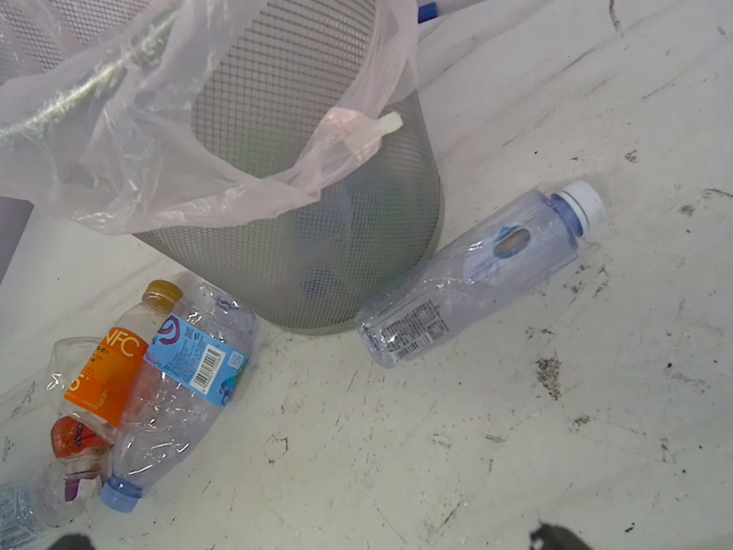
the bottle at x=521, y=244 maximum length: 18.2 centimetres
true width of the bottle at x=521, y=244: 5.5 centimetres
